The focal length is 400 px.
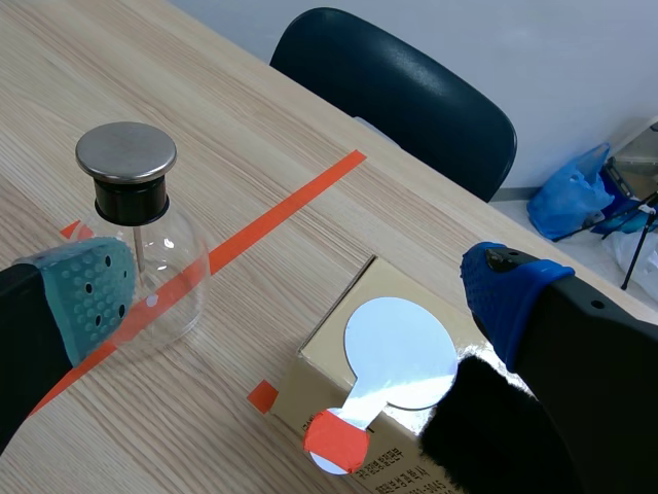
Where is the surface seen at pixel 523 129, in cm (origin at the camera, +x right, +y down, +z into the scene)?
(71.2, -43.6, 150.9)

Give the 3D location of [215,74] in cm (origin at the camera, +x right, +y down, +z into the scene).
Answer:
(-17.3, -24.6, 57.8)

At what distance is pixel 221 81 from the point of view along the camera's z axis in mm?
569

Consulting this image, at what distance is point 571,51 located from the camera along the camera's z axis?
4.241ft

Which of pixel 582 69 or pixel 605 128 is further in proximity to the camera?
pixel 605 128

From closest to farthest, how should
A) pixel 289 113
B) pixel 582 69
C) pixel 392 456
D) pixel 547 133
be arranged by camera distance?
pixel 392 456 < pixel 289 113 < pixel 582 69 < pixel 547 133

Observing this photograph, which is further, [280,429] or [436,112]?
[436,112]

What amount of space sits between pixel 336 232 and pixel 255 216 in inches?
3.46

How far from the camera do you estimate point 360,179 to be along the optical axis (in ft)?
1.656

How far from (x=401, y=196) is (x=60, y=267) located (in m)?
0.444

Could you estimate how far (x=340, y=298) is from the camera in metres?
0.254

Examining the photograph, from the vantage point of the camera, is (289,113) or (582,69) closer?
(289,113)

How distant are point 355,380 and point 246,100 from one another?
17.87 inches

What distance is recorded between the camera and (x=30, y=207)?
36.3cm

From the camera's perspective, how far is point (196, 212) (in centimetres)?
40.6

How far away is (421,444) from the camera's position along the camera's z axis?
206 millimetres

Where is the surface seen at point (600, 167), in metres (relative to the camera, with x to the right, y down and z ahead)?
(1.148, -0.335, 1.720)

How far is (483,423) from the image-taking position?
0.721 feet

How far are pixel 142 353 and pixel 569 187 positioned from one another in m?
1.739

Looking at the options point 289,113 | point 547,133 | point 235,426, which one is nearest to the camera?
point 235,426

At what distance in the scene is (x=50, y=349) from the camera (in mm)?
89

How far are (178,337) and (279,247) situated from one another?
13.2cm

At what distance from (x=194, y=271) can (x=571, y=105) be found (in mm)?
1647
